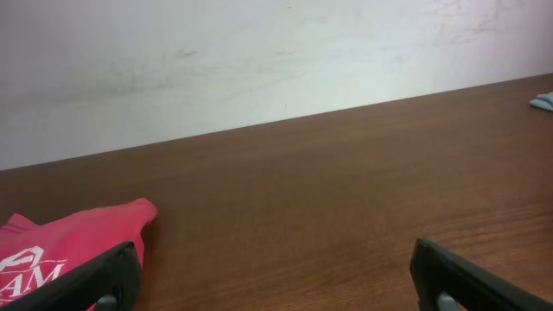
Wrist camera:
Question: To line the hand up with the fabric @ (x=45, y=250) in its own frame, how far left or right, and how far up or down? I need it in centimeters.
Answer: Left by 24.2 centimeters, then down by 14.3 centimeters

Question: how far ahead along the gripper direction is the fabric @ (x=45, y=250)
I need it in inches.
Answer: 5.7 inches

